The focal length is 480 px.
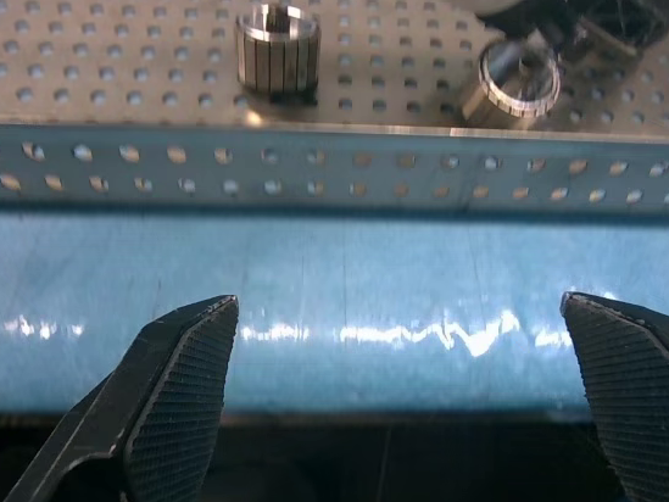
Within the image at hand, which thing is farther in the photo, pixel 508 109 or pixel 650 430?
pixel 508 109

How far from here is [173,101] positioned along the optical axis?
199 mm

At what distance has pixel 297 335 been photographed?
6.99 inches

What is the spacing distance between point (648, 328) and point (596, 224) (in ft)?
0.498

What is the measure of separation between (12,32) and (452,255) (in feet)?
0.714

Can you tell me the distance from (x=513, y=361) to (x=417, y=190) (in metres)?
0.076

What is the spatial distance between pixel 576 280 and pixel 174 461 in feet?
0.582

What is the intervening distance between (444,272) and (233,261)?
85 mm

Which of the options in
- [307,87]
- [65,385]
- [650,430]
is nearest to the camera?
[650,430]

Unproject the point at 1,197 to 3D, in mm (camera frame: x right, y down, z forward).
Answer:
(-132, -21, 192)

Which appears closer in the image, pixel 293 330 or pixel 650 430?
pixel 650 430

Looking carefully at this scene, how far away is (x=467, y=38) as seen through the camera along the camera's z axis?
0.769 ft

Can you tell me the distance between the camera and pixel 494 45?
0.198m

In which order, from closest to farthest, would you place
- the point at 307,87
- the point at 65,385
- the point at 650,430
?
the point at 650,430 → the point at 65,385 → the point at 307,87

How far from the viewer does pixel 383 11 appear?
0.243m

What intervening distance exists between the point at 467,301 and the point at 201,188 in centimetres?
11.3

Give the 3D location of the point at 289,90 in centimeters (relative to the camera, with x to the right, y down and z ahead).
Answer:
(-1.8, -6.5, 19.6)

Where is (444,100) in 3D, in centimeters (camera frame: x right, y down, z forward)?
(4.7, -6.5, 20.5)

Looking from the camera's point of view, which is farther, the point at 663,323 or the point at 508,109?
the point at 508,109

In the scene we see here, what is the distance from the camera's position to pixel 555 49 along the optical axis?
207 mm

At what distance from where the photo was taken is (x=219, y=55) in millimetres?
215

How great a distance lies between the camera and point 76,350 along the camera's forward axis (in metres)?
0.169

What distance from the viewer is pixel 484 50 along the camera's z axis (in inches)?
7.77
